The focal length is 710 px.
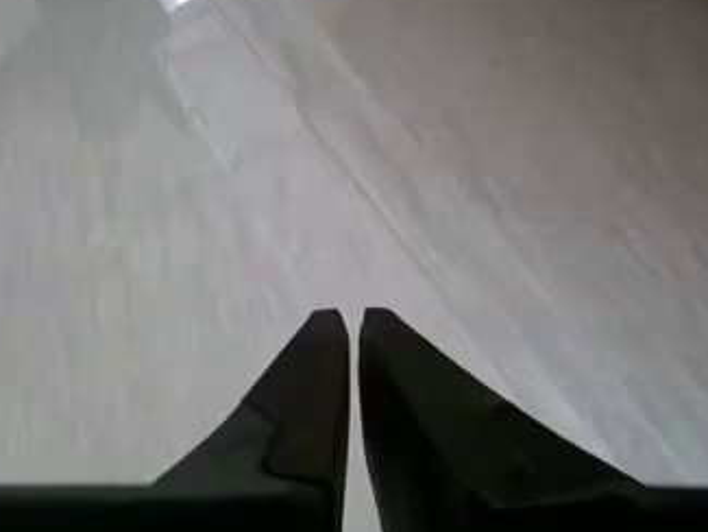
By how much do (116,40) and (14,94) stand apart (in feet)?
0.171

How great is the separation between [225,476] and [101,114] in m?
0.248

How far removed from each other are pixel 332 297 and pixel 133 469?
0.229 feet

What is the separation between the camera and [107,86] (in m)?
0.285

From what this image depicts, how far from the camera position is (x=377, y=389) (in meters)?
0.087

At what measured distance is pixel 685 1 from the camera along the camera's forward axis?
24.0cm

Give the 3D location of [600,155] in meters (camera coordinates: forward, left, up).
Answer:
(0.211, -0.072, 0.033)

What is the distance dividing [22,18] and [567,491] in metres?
0.364

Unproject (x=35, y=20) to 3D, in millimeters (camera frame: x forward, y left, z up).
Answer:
(332, 161, 124)

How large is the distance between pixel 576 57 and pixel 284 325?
13.3 cm

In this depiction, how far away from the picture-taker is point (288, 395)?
75 mm

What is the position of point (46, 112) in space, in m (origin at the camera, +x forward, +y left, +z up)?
(0.283, 0.131, 0.065)

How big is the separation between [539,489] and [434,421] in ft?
0.045

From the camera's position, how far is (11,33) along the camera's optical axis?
33.0cm

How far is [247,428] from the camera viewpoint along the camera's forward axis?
6.8cm

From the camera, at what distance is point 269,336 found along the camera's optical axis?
195 millimetres

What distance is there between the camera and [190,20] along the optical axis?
30.1 centimetres

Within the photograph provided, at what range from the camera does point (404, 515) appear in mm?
79
